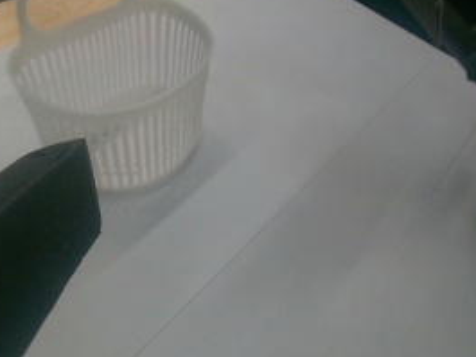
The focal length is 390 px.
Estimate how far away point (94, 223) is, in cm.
8.5
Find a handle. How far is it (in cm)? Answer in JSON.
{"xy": [27, 33], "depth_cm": 23.7}
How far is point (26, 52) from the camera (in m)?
0.242
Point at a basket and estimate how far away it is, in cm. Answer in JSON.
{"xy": [106, 72], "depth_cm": 31.1}
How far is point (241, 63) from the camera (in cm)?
42.5
